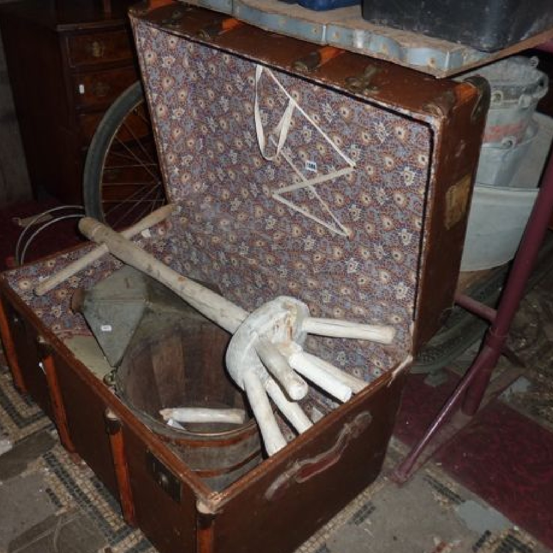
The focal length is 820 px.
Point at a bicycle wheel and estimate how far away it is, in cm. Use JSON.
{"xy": [123, 163], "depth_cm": 262.0}
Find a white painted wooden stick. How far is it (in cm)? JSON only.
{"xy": [167, 275], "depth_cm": 166.8}
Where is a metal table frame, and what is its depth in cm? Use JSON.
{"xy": [524, 253], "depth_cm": 158.6}
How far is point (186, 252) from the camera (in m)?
2.01
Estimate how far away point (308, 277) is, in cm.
174.1
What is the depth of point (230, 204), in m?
1.89
